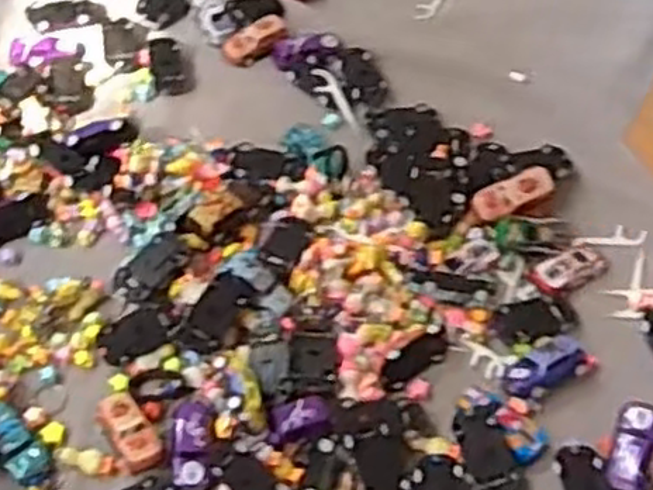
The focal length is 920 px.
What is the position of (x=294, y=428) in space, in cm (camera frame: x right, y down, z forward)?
(-2.2, 12.5, 62.2)

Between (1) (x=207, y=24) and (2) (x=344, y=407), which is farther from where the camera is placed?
(1) (x=207, y=24)

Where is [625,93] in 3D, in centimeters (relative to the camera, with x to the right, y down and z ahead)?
(27.1, -13.7, 88.7)

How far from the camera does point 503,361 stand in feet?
2.28

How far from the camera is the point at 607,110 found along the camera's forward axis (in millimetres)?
872

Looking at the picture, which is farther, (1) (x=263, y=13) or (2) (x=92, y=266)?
(1) (x=263, y=13)

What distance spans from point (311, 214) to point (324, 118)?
108mm

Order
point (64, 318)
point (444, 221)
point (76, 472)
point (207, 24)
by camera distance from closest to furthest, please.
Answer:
point (76, 472) → point (64, 318) → point (444, 221) → point (207, 24)

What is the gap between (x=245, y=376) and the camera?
24.56 inches

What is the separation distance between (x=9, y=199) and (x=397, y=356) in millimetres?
328

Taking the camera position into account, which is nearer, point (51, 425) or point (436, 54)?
point (51, 425)

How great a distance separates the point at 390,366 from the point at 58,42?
1.448ft

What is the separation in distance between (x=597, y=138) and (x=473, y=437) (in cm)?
34.6

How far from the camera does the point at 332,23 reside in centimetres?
91.1

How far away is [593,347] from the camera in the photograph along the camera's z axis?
2.365 ft

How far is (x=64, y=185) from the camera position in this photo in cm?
74.0

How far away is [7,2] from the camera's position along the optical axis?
89.1cm

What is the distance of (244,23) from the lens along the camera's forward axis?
875mm

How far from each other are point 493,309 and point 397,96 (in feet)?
0.80

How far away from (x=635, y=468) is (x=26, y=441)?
1.343 ft

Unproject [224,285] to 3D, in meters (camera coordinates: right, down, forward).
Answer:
(-0.076, 0.030, 0.678)

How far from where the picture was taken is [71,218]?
2.414 feet

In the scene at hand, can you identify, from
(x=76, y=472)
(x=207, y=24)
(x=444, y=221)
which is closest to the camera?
(x=76, y=472)
